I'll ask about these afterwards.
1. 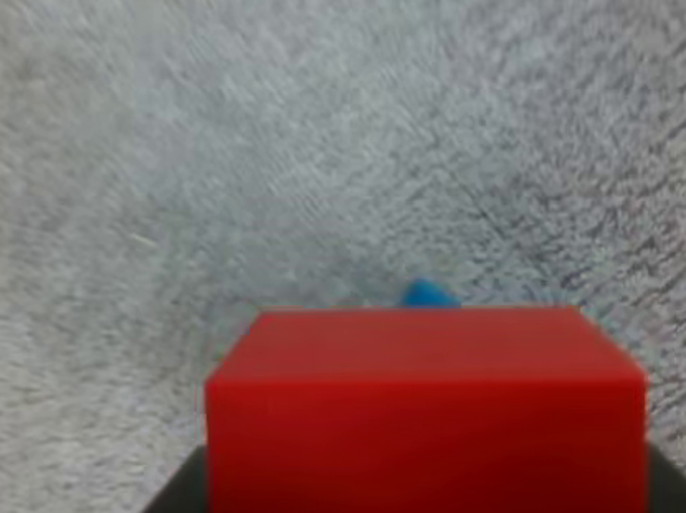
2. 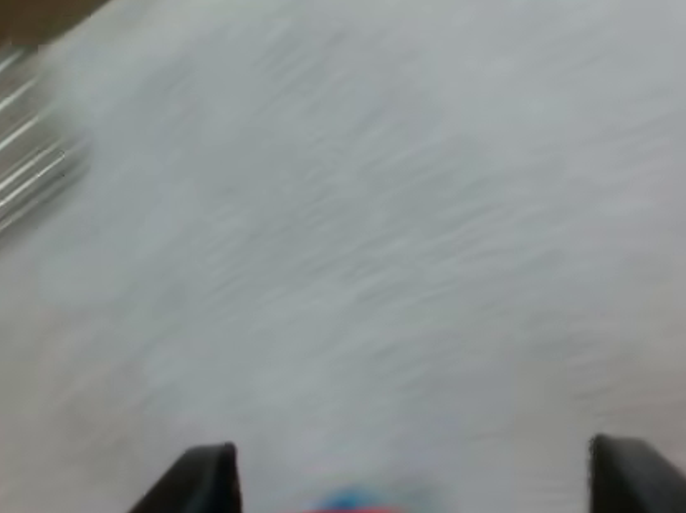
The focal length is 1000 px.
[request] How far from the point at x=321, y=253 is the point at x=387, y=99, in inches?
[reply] Best guess: 3.0 inches.
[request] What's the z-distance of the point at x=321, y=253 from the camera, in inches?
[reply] 16.5 inches, roughly.
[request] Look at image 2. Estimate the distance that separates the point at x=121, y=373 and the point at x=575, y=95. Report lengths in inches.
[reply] I'd say 8.7 inches.
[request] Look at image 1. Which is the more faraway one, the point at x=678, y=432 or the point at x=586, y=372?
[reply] Probably the point at x=678, y=432.
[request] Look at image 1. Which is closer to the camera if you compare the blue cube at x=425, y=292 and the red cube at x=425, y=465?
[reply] Going with the red cube.
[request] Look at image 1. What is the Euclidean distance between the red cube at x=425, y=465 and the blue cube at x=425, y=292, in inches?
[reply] My estimate is 4.1 inches.
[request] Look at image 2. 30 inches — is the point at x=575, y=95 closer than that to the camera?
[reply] yes
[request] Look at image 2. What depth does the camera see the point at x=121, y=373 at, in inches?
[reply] The depth is 16.5 inches.
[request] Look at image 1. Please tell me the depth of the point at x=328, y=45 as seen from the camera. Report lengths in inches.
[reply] That's 8.3 inches.
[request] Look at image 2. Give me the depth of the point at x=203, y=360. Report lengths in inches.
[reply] Close to 16.3 inches.
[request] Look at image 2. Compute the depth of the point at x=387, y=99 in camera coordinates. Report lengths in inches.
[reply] It's roughly 17.3 inches from the lens.
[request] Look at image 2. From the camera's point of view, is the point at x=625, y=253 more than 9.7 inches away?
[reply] yes
